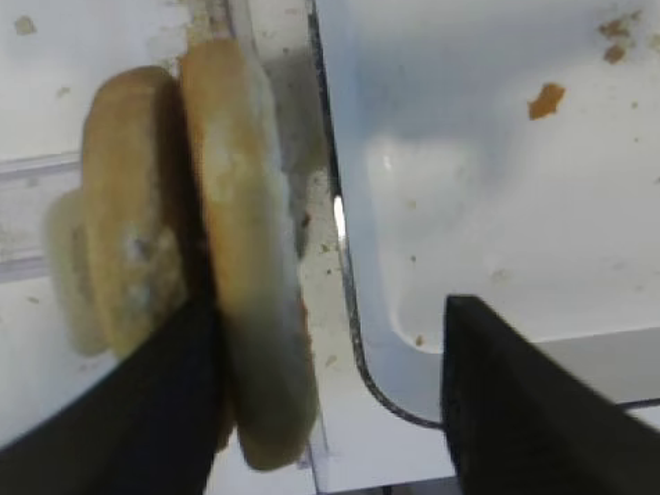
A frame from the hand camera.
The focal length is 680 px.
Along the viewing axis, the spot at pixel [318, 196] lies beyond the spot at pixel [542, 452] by 5.2 inches.
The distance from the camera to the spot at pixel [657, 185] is 8.1 inches.
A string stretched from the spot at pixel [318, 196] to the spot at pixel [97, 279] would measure 3.7 inches.
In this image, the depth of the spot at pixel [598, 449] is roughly 2.8 inches.
